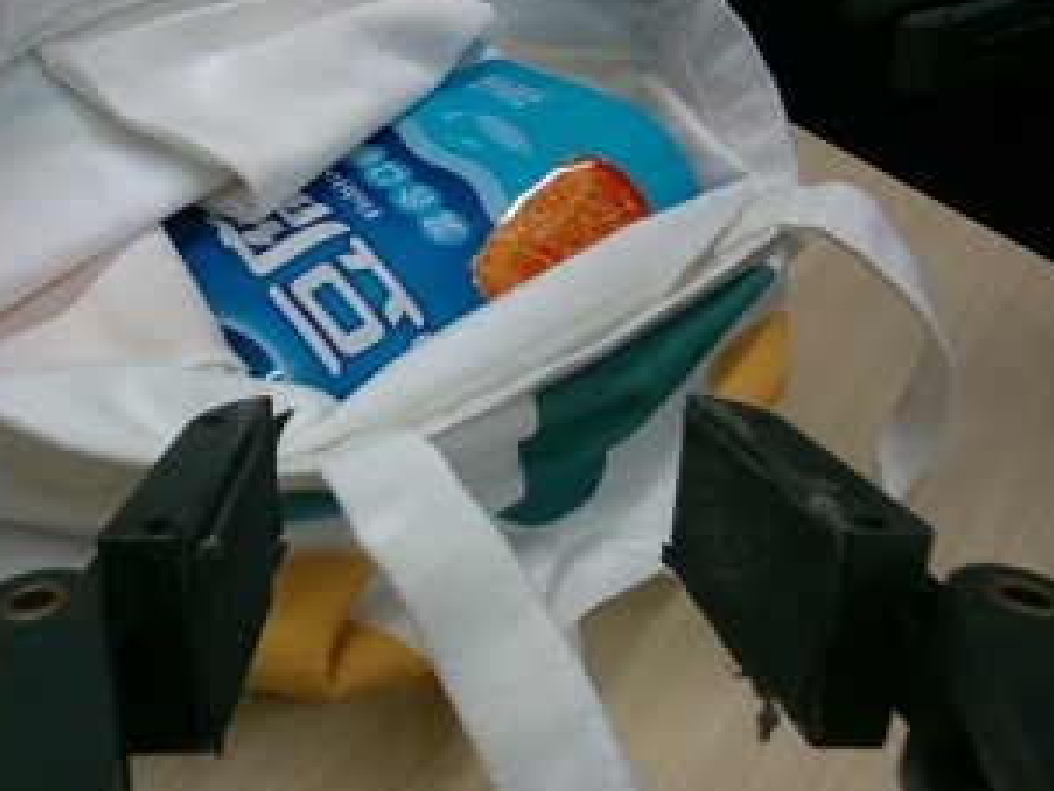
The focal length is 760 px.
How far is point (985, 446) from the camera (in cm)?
35.6
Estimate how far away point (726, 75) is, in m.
0.295
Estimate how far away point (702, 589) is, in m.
0.096
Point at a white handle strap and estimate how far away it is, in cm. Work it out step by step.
Position in the image: (467, 621)
Endpoints: (432, 664), (540, 600)
Span in the image = √((540 − 432)² + (664 − 600)²) = 126 px
True span ≈ 2.2 cm
Distance = focal length × true span ÷ span in the image = 760 × 2.2 ÷ 126 = 13.3 cm
